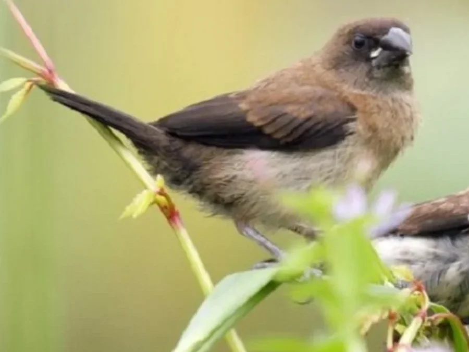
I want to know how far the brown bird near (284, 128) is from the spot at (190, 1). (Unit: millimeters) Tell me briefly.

Approximately 134mm.

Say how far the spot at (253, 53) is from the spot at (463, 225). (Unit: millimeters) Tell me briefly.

127mm

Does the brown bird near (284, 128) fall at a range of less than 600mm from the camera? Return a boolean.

true

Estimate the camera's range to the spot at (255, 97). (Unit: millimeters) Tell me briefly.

Around 380mm.

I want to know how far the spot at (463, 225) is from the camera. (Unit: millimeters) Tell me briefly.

Around 396mm.

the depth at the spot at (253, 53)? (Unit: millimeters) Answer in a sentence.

It's 487mm away.

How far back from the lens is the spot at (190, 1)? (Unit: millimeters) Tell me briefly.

Roughly 492mm from the viewpoint.

